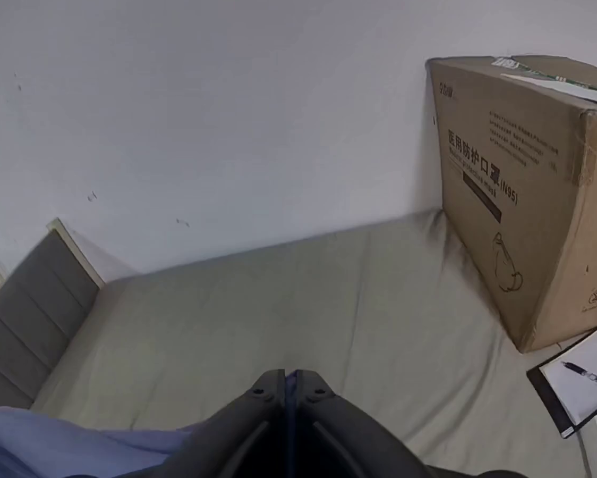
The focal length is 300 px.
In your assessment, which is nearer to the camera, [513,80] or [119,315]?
[513,80]

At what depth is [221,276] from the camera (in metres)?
1.013

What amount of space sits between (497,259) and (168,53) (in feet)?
3.367

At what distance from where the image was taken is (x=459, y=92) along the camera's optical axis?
606mm

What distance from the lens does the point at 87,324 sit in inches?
39.44

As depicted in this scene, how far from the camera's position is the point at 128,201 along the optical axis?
39.85 inches

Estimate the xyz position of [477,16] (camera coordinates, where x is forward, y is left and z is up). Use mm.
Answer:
(622, -522, 643)

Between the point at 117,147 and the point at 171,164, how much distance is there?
0.215m

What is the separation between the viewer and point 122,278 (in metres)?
1.216

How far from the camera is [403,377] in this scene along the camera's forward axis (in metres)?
0.553

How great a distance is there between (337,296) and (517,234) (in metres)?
0.470

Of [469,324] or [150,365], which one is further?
[150,365]

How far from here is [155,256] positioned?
1.154m

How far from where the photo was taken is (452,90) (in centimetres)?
63.7

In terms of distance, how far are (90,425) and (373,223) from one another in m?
1.101

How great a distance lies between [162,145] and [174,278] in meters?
0.498

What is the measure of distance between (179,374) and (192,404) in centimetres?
11.1

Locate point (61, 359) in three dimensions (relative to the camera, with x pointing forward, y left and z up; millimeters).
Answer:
(864, 907, -457)

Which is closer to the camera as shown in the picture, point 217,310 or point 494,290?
point 494,290

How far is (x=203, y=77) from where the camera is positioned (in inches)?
30.58

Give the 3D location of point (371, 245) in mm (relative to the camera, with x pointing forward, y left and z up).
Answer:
(928, -227, -21)

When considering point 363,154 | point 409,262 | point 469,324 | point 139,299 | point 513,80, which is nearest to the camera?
point 513,80

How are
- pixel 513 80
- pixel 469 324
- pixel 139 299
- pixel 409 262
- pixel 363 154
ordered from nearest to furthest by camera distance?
pixel 513 80 → pixel 469 324 → pixel 409 262 → pixel 363 154 → pixel 139 299
